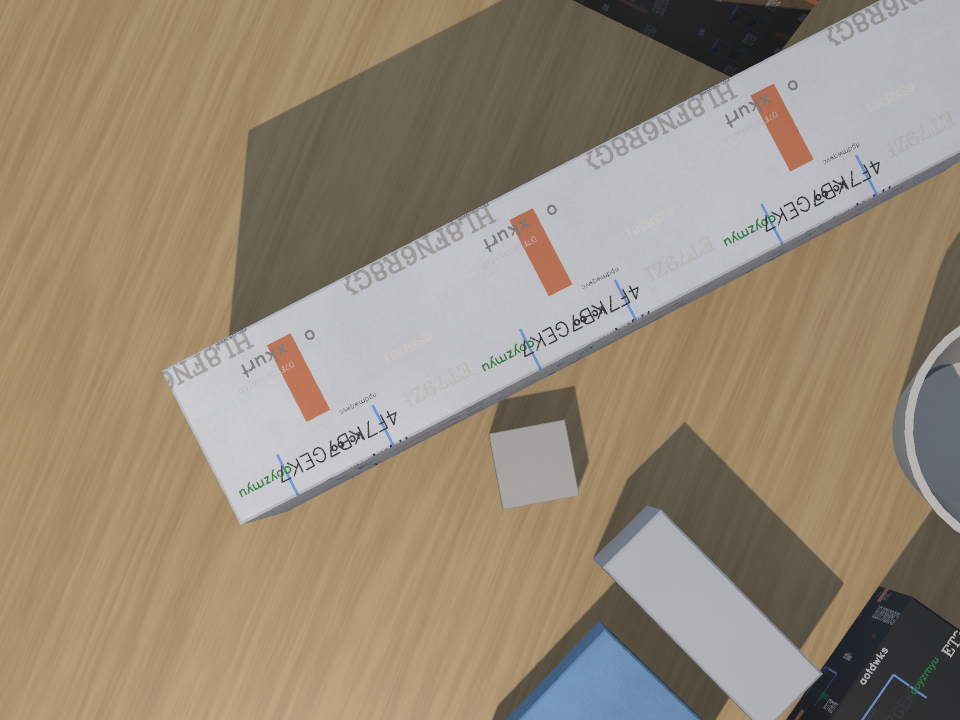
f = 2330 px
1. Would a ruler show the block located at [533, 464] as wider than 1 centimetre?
Yes.
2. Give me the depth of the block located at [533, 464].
89.1 centimetres.
